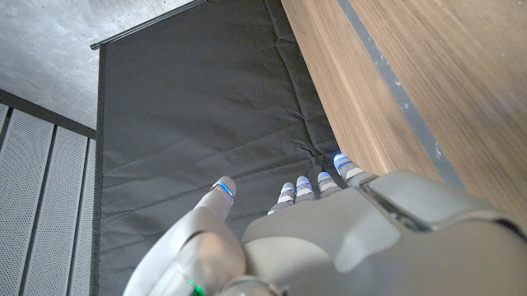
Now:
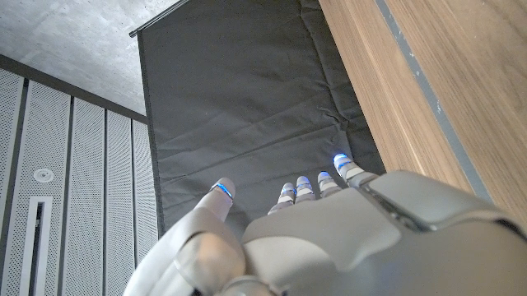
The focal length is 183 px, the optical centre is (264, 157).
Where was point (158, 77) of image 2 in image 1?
[117, 94]
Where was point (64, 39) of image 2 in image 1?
[7, 44]
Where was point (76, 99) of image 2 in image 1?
[17, 111]
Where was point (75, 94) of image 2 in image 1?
[16, 106]
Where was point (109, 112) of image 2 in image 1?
[60, 128]
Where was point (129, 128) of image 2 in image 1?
[84, 150]
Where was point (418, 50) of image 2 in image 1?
[407, 77]
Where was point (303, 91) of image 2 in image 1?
[276, 120]
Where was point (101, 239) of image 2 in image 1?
[15, 291]
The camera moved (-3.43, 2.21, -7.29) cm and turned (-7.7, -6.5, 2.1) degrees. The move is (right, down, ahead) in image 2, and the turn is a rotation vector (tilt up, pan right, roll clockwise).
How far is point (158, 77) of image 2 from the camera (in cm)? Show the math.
In image 1: (117, 94)
Lens distortion: small, but non-square pixels can throw off triangulation
Depth ≈ 85.2 cm
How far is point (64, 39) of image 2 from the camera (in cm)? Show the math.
In image 1: (7, 44)
Lens distortion: small, but non-square pixels can throw off triangulation
Depth ≈ 97.4 cm
